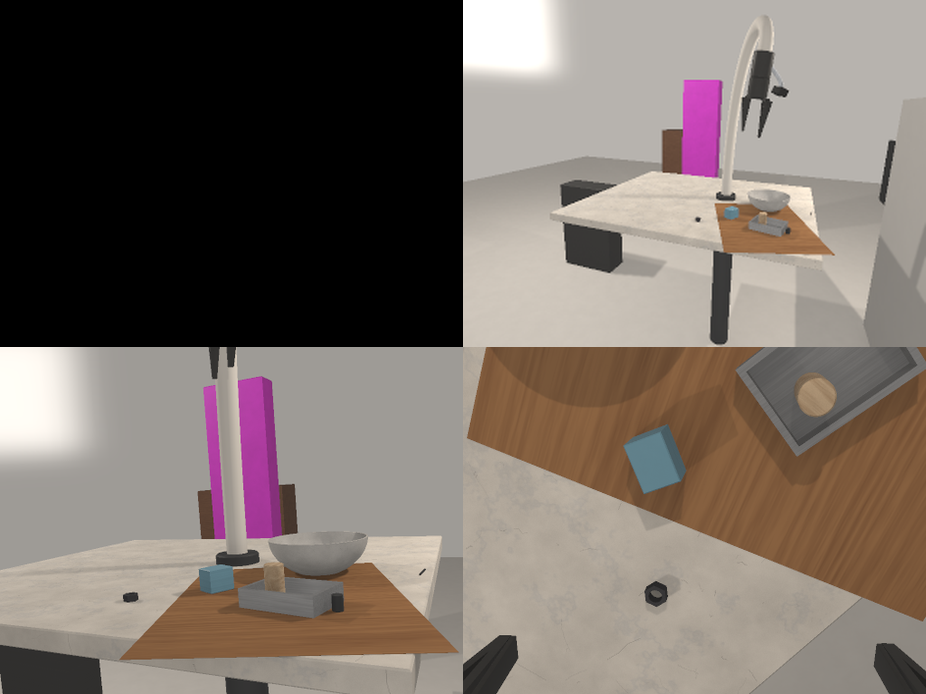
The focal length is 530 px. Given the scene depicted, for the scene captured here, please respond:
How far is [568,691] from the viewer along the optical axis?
552 millimetres

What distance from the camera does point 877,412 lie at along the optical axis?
422mm

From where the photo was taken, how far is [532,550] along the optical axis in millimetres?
500

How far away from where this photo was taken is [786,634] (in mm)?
499

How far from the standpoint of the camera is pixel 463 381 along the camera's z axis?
0.451m

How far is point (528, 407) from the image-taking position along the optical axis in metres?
0.453

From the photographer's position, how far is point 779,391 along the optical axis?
422mm

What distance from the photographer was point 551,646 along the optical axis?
53.5 centimetres

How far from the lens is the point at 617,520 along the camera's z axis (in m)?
0.479
